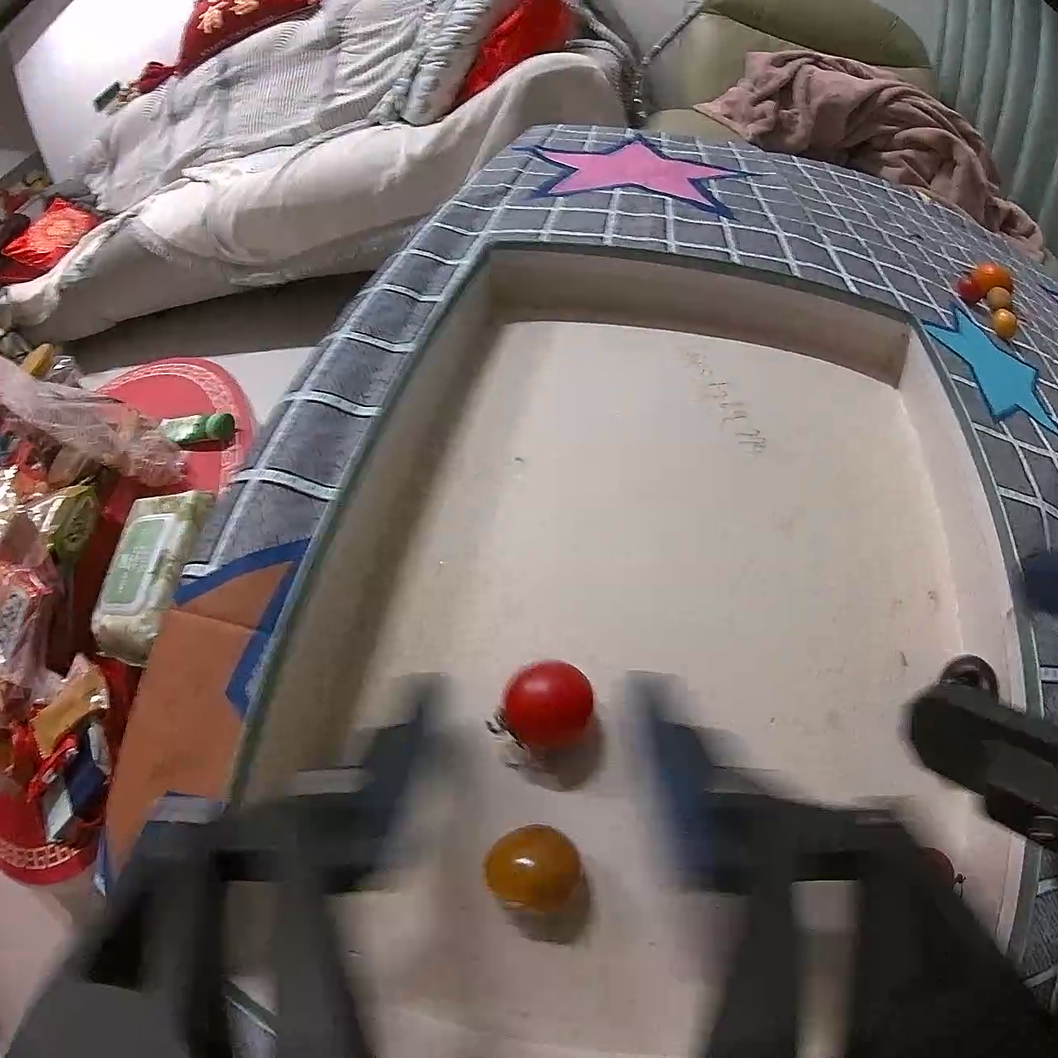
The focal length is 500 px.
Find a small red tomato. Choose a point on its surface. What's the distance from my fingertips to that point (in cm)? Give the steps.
Where the fingertips would meet: pixel (536, 687), depth ≈ 13.1 cm
Small red tomato: pixel (547, 710), depth ≈ 11.2 cm
Ahead = object depth − fingertip depth = 11.2 − 13.1 = -1.9 cm
Right of the fingertips ≈ 0.3 cm
Down from the fingertips ≈ 0.1 cm
Straight-line distance = √(ahead² + right² + down²) = √((-1.9)² + 0.3² + 0.1²) = 1.9 cm
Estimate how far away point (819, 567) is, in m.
0.145
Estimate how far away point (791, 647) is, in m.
0.133
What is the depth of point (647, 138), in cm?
39.7
